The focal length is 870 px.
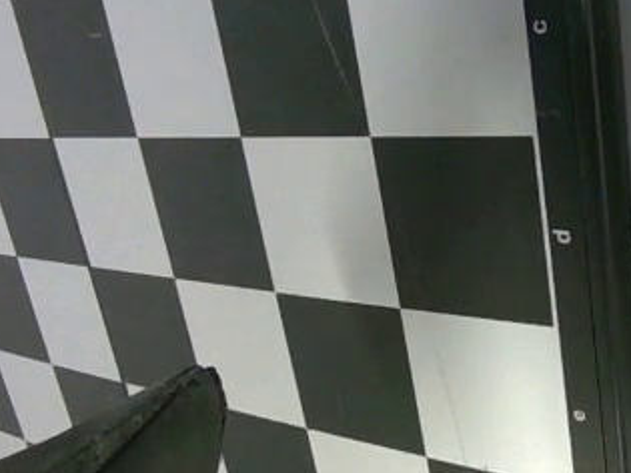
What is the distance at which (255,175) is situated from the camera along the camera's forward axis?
0.632 ft

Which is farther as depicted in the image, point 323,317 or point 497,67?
point 323,317

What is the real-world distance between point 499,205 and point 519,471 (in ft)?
0.187

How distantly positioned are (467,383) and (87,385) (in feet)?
0.474

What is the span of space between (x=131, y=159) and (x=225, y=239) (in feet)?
0.108

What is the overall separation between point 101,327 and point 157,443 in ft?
0.459

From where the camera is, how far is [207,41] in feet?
0.619

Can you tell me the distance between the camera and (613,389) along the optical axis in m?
0.148

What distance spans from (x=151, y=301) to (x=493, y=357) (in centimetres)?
10.5

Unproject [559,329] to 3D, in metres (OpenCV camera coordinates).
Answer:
(0.044, 0.017, 0.152)

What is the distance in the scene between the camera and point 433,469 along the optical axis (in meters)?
0.187

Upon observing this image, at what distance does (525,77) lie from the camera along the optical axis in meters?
0.140

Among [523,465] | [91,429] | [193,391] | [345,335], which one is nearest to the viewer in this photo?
[91,429]

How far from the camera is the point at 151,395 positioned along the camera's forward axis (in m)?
0.132

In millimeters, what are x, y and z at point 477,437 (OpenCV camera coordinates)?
(33, 42, 175)

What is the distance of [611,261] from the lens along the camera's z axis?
0.141 metres

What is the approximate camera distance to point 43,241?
0.861 ft

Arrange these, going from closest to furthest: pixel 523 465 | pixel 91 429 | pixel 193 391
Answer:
pixel 91 429 → pixel 193 391 → pixel 523 465

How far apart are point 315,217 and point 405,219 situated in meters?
0.024

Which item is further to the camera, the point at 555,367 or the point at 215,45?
the point at 215,45

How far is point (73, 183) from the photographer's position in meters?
0.241

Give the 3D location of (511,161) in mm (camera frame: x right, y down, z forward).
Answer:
(34, -13, 148)

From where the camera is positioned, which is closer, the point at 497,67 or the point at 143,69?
the point at 497,67
